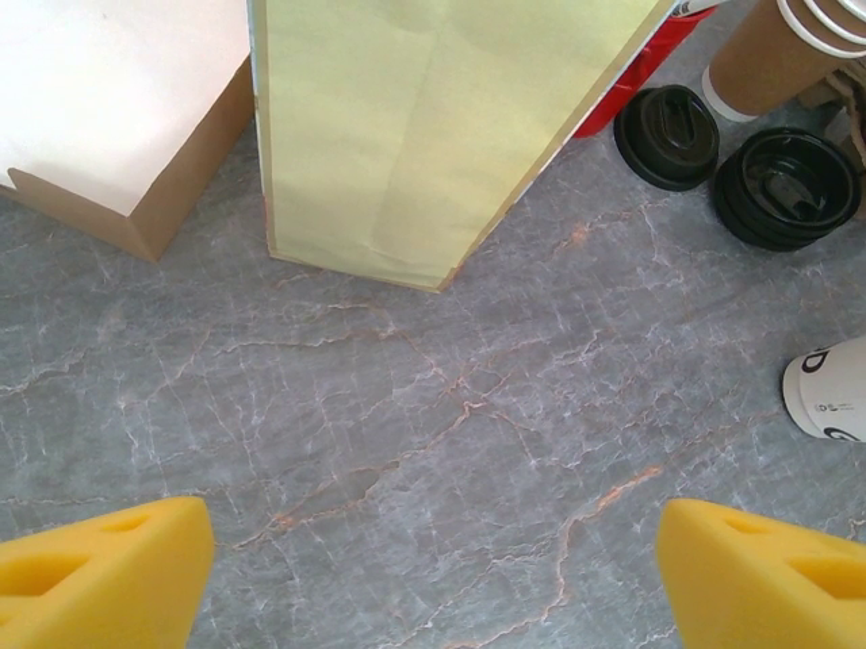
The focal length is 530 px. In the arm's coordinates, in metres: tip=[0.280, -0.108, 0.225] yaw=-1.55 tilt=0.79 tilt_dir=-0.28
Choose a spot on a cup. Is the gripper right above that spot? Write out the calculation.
Cup: pixel (828, 390)
Going straight down, the gripper lands at: (329, 499)
Gap right in the picture ~ 0.324 m
Gap up in the picture ~ 0.065 m
Picture right, in the arm's axes = (cos(yaw), sin(yaw)) = (cos(-1.55), sin(-1.55)) = (0.021, -1.000)
Picture up, in the arm's axes = (-sin(yaw), cos(yaw)) = (1.000, 0.021)
Move = gap right * picture right + gap up * picture up = 0.324 * (0.021, -1.000) + 0.065 * (1.000, 0.021) = (0.072, -0.323) m
Target = tip + move = (0.280, -0.108) + (0.072, -0.323) = (0.352, -0.431) m
Distance to move = sqrt(0.072**2 + (-0.323)**2) = 0.331 m
Lined up (within 0.02 m)? 0.331 >= 0.02, so no
